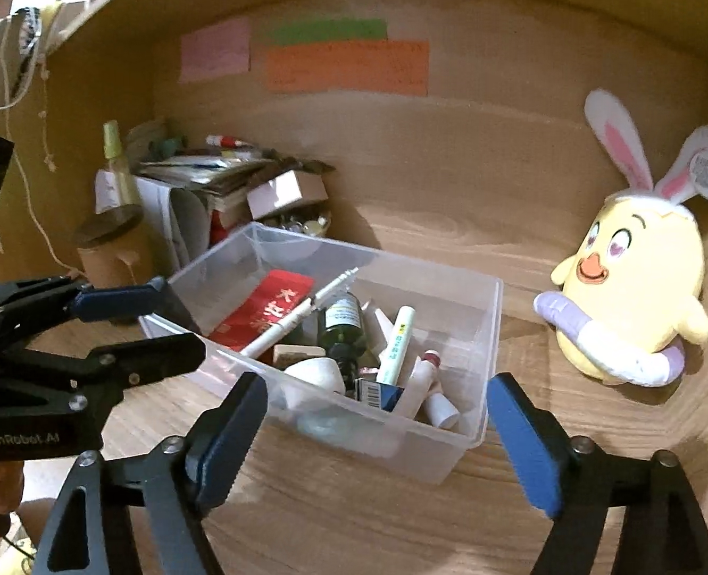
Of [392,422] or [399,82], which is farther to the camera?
[399,82]

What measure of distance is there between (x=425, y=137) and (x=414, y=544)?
1.223 feet

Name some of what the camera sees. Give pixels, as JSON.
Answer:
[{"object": "clear bin", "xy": [450, 445]}]

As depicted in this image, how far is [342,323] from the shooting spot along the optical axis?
0.257 meters

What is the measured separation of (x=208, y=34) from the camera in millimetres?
341

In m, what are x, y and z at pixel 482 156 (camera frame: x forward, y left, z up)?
(0.316, -0.137, 0.143)

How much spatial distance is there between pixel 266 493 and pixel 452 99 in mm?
391

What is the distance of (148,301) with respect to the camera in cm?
17.4

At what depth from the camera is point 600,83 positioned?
0.212m

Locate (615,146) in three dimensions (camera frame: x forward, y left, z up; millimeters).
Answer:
(220, -250, 140)

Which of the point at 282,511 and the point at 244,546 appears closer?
the point at 244,546

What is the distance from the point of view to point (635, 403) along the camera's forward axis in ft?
0.706

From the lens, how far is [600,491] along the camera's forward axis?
0.157ft

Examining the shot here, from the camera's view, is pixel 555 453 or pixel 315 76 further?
pixel 315 76

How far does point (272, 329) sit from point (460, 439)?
162 mm

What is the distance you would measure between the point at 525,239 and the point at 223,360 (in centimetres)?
33.5

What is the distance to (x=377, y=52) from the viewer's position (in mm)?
295

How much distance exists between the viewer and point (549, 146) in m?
0.277
